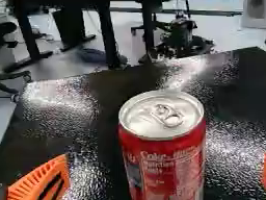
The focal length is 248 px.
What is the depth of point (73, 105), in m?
0.36
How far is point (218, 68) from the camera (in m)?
0.46
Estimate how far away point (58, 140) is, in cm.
29.6
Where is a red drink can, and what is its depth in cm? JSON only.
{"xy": [164, 164], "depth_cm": 14.8}
